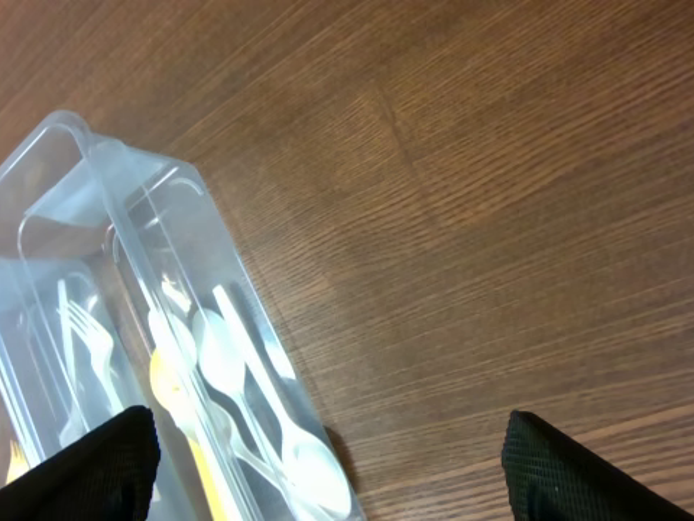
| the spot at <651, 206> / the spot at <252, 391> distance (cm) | 24.6 |
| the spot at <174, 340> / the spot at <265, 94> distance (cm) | 18.2 |
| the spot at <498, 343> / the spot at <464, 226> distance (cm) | 6.5 |
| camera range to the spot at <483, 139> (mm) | 250 |
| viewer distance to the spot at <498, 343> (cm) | 25.1 |
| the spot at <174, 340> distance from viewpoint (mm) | 331 |
